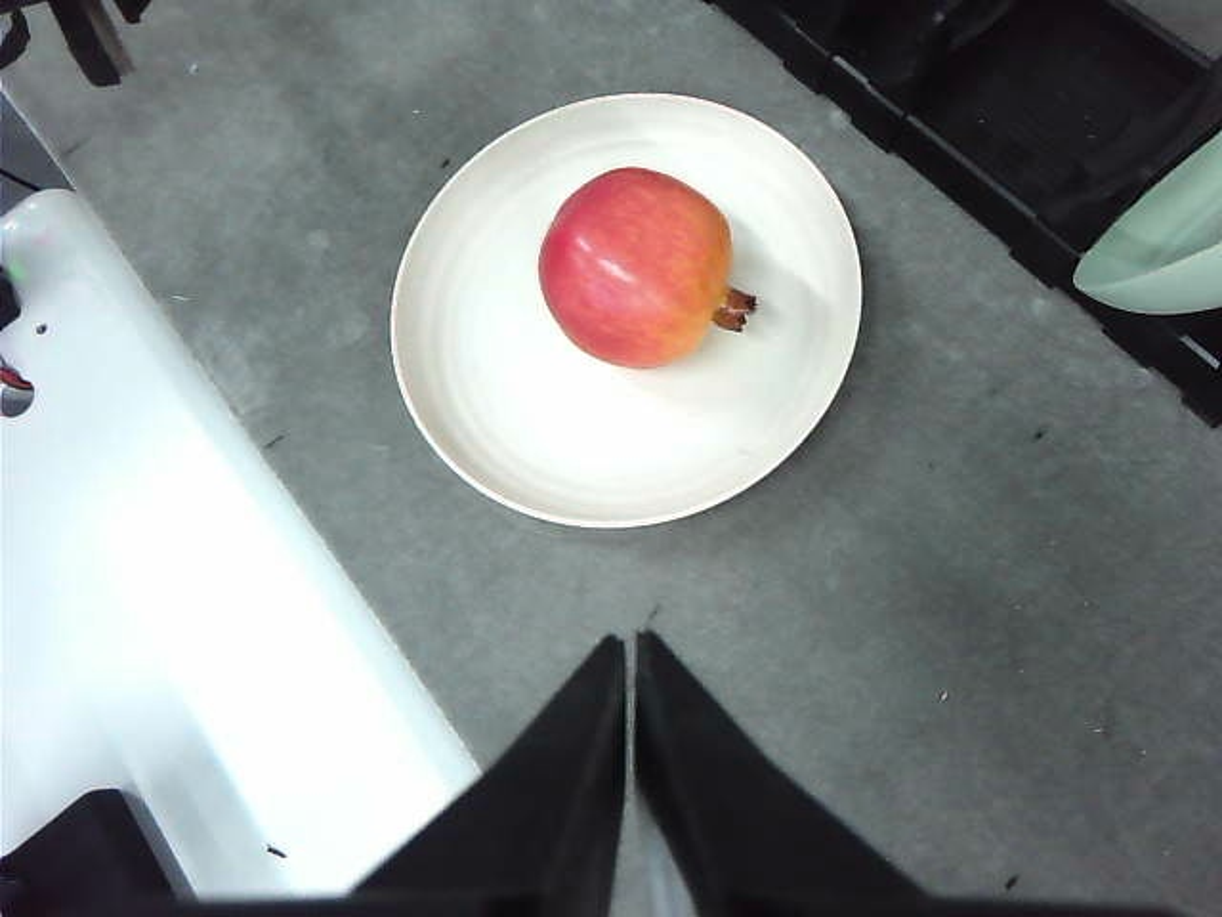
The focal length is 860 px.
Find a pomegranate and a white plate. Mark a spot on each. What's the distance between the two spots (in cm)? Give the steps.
Pomegranate: pixel (634, 258), depth ≈ 31.1 cm
White plate: pixel (569, 438), depth ≈ 37.4 cm
Offset in the image plane ≈ 6.9 cm
Depth offset = 37.4 - 31.1 = 6.3 cm
Distance = √(offset in the image plane² + depth offset²) = √(6.9² + 6.3²) = 9.3 cm
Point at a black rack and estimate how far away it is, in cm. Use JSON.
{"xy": [1041, 109], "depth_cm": 38.5}
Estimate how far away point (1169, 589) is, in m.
0.327
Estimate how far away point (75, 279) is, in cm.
42.9
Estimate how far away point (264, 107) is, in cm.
45.7
